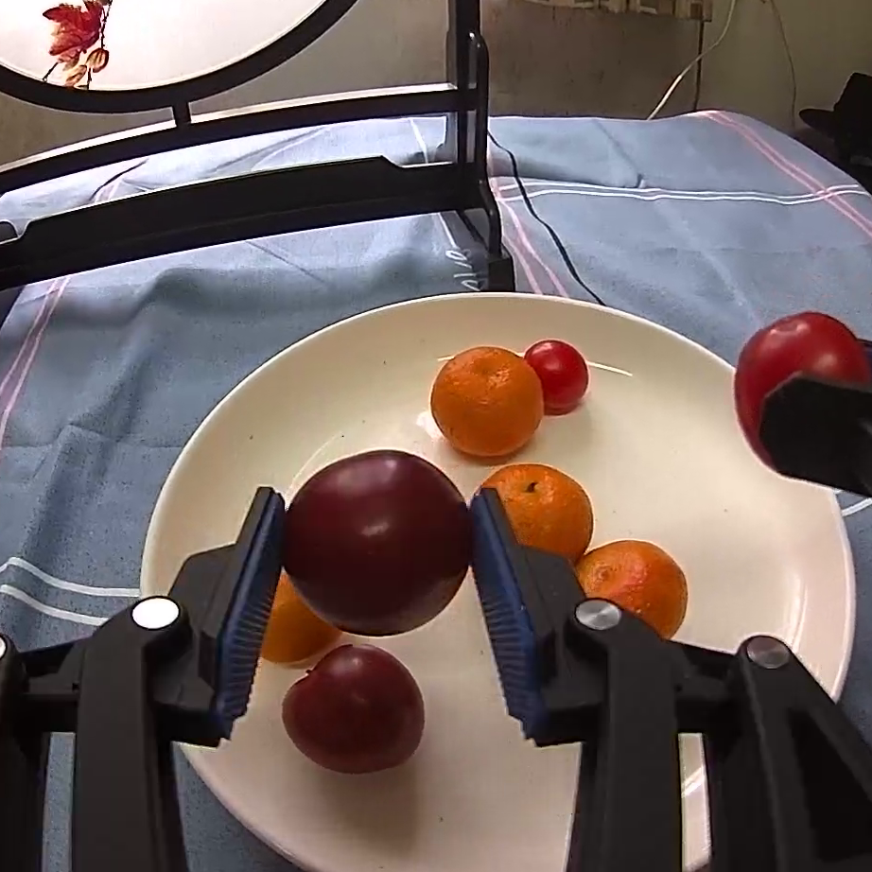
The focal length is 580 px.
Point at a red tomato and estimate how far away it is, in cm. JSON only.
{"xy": [559, 364], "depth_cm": 24.1}
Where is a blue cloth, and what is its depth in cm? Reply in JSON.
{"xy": [711, 227], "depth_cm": 38.9}
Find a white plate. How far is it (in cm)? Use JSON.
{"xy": [459, 833], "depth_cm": 12.6}
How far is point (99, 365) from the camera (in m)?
0.30
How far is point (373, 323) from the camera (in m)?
0.27
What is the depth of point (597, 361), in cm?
26.1
